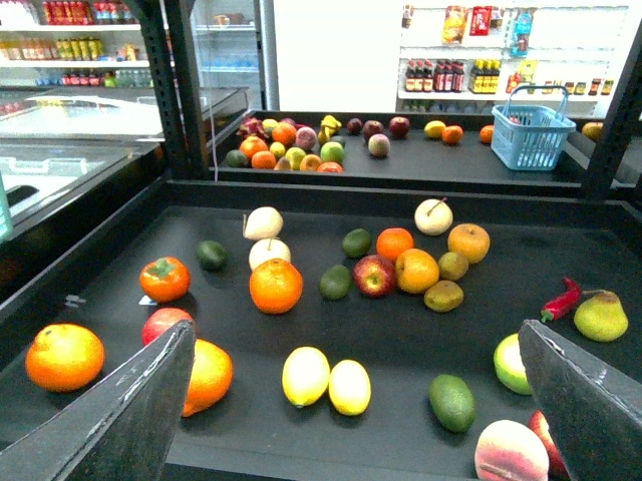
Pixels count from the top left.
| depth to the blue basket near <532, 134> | 128.2 centimeters. |
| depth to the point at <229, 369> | 55.7 centimeters. |
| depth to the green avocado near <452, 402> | 51.4 centimeters. |
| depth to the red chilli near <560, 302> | 69.9 centimeters. |
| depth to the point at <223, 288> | 79.1 centimeters. |
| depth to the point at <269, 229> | 93.0 centimeters. |
